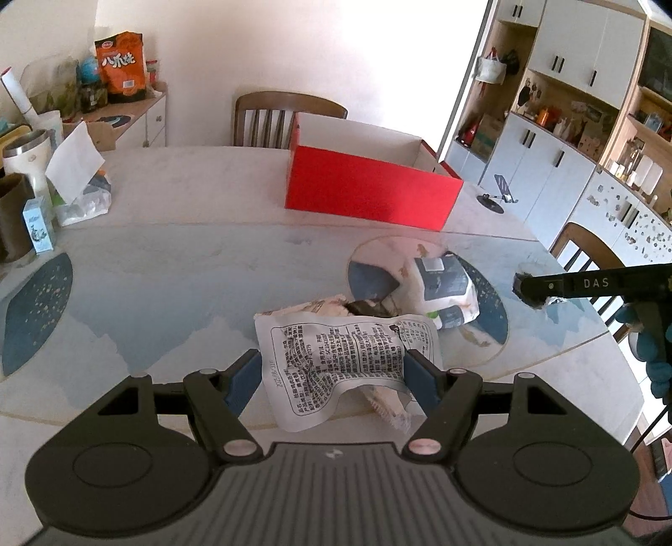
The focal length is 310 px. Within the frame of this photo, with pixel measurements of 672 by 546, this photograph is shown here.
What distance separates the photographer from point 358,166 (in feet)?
1.440

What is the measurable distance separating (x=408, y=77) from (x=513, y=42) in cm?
237.6

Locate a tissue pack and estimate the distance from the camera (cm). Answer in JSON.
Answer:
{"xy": [80, 185], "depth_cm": 33.3}

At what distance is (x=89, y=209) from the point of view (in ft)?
1.160

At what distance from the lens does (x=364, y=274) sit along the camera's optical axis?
0.406 m

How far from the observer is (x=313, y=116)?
56.4 centimetres

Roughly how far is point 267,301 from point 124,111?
83.4 centimetres

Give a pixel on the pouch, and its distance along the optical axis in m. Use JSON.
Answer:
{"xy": [445, 290], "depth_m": 0.351}

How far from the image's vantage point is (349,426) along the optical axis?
0.250 metres

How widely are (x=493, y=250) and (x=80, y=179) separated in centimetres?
71.8

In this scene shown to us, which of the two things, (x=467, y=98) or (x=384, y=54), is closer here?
(x=384, y=54)

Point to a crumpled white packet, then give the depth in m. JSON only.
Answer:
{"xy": [336, 349], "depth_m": 0.149}

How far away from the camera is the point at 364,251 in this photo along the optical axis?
0.443m

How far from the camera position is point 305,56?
3.314 feet

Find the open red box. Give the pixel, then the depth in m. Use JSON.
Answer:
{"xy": [370, 189], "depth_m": 0.468}

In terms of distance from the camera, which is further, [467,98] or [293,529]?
[467,98]

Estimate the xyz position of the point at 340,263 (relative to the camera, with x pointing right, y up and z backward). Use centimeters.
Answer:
(1.0, 2.1, -41.1)

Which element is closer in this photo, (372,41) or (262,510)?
(262,510)

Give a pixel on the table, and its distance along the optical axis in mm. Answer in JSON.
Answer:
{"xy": [177, 269], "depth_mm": 337}

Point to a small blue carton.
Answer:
[38, 225]

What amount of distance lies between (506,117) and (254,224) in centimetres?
276.7

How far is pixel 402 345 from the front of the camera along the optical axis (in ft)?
0.495

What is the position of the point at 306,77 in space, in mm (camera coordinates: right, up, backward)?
(-106, 813, -1081)
